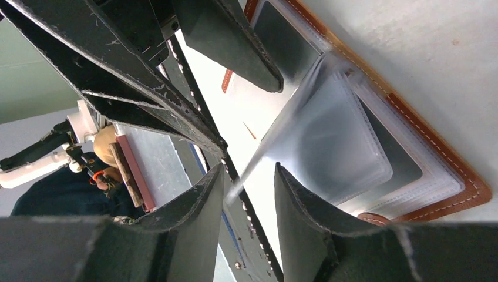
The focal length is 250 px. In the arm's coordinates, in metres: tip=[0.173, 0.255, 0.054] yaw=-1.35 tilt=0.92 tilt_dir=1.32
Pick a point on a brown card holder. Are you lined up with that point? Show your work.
Brown card holder: at (476, 195)
Where the gripper would land if it went straight down: (280, 153)
Gap right in the image ≈ 0.094 m
Gap up in the image ≈ 0.020 m (measured parallel to the ground, though from here the point appears below the landing spot)
Image right, in the arm's axes = (cos(yaw), sin(yaw)) = (cos(-1.35), sin(-1.35)) = (0.219, -0.976)
Image up, in the arm's axes = (-sin(yaw), cos(yaw)) = (0.976, 0.219)
Move = gap right × image right + gap up × image up = 0.094 × (0.219, -0.976) + 0.020 × (0.976, 0.219) = (0.040, -0.087) m
New position = tip + move = (0.173, 0.255) + (0.040, -0.087) = (0.213, 0.168) m
Distance to move = √(0.040² + (-0.087)²) = 0.096 m
Lined up (within 0.02 m)? 0.096 ≥ 0.02, so no
